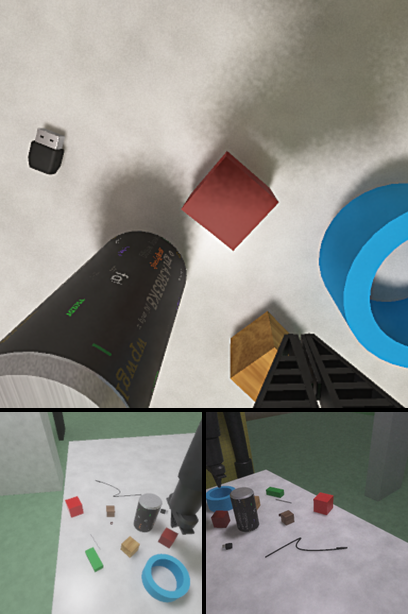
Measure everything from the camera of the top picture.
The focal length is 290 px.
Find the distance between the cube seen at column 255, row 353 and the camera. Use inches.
Around 7.5in
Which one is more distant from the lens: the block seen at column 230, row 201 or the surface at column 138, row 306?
The block seen at column 230, row 201
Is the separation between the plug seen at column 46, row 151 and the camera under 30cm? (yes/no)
Yes
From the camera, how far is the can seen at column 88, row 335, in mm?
Around 108mm
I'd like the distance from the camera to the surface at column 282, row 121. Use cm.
Around 18.2cm
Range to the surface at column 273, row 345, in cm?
Around 18.4cm
